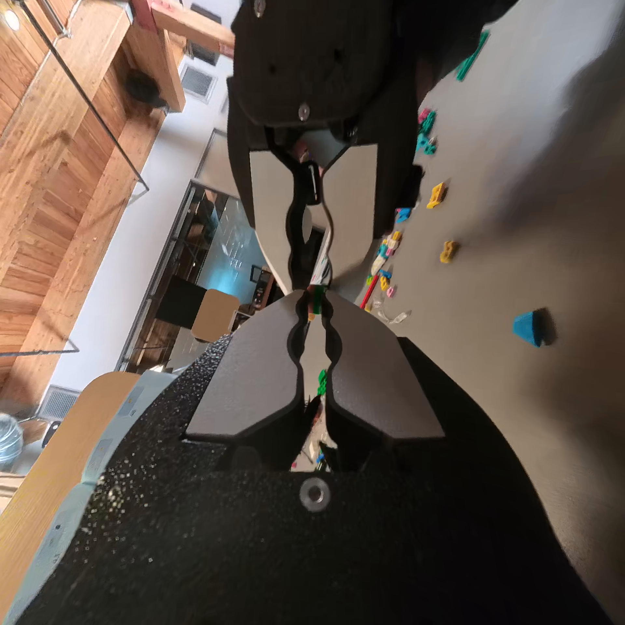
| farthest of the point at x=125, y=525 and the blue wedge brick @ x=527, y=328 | the blue wedge brick @ x=527, y=328 |
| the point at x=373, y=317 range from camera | 10.5 centimeters |
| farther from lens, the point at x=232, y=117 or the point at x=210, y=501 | the point at x=232, y=117 |
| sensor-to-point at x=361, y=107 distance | 10.8 centimeters |
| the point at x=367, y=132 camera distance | 11.3 centimeters |
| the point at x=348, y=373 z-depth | 8.1 centimeters |
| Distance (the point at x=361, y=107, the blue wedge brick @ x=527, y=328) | 11.3 centimeters |
